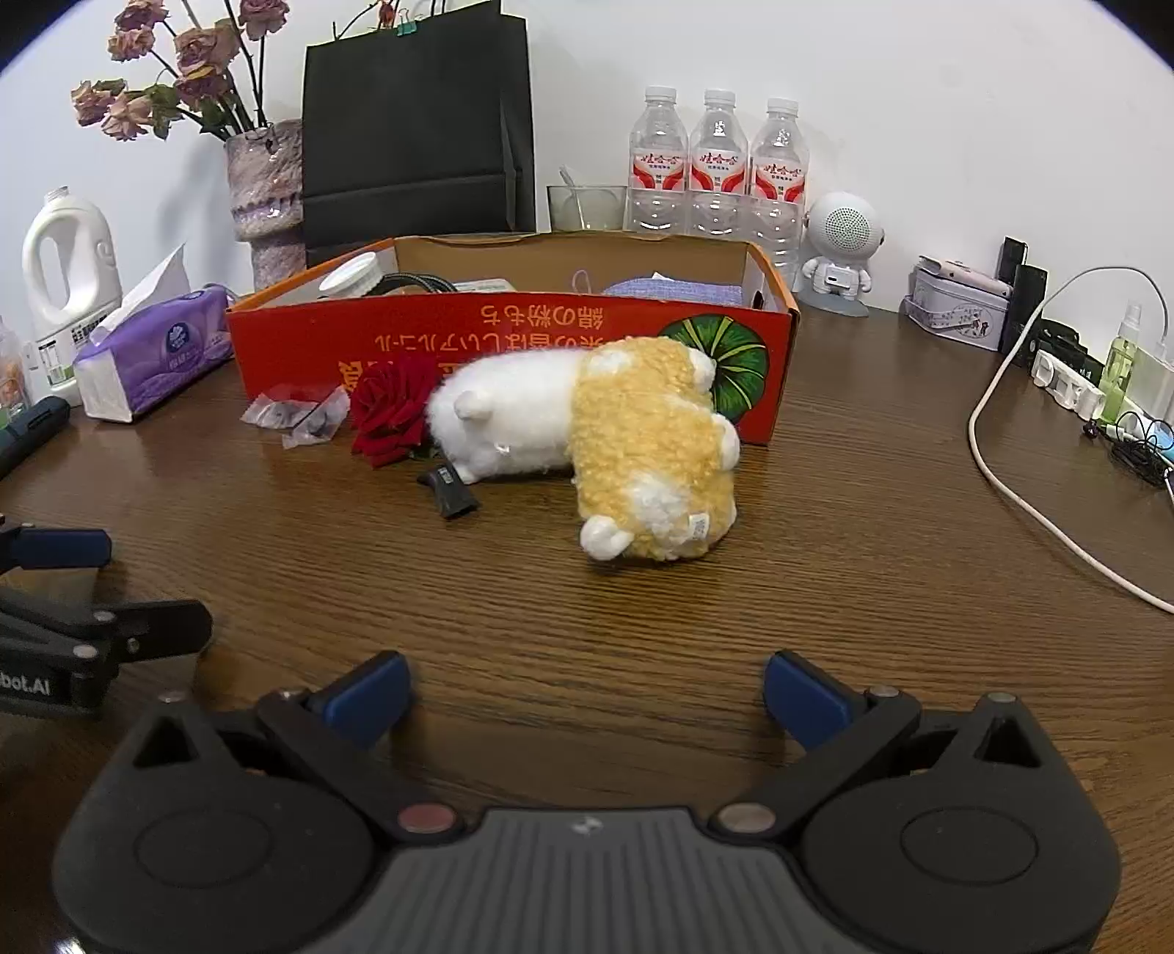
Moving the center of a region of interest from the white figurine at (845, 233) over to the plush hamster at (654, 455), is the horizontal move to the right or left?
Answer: Left
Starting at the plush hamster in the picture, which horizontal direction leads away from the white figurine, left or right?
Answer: Left
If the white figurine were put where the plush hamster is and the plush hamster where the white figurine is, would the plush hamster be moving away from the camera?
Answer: Yes
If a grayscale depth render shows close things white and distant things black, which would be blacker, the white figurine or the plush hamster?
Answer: The white figurine
